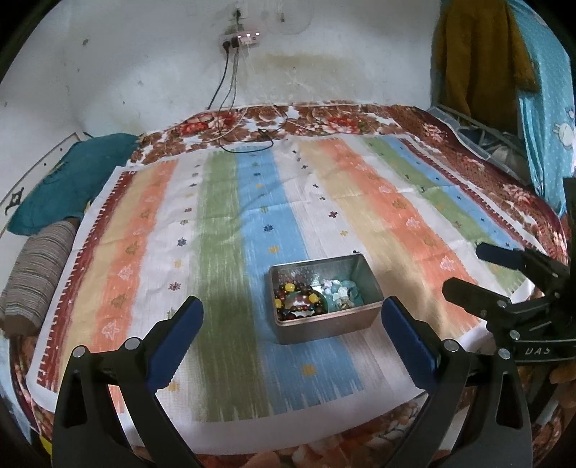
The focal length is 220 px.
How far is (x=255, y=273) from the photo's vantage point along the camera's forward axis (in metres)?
0.37

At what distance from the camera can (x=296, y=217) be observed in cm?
47.3

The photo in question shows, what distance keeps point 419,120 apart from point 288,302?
47.74 inches

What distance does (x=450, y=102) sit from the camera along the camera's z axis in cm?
88.4

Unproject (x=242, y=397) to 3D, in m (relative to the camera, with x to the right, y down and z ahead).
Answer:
(-0.061, 0.198, 0.217)

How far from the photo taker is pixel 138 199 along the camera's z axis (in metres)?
0.55

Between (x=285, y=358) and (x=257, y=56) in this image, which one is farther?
(x=257, y=56)

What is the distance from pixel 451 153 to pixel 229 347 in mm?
1177

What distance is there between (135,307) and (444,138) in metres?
1.41

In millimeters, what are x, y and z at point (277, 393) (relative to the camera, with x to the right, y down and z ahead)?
(-18, 191, 223)

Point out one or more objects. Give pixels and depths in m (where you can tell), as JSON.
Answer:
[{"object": "wall socket", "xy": [241, 39]}, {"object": "striped cloth", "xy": [223, 223], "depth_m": 0.465}, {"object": "open metal tin", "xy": [325, 325], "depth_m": 0.260}, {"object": "teal pillow", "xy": [68, 179]}, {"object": "striped roll", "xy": [32, 277]}, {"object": "floral blanket", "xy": [324, 119], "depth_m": 0.907}]

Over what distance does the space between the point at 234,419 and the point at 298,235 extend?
0.34 metres

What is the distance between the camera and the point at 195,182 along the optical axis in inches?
23.27

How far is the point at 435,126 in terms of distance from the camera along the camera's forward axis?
3.062ft

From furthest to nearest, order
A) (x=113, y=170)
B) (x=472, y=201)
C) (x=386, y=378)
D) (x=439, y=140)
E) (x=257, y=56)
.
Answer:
(x=439, y=140)
(x=257, y=56)
(x=113, y=170)
(x=472, y=201)
(x=386, y=378)

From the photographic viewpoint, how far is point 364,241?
0.42m

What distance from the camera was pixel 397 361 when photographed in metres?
0.24

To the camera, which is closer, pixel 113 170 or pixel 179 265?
pixel 179 265
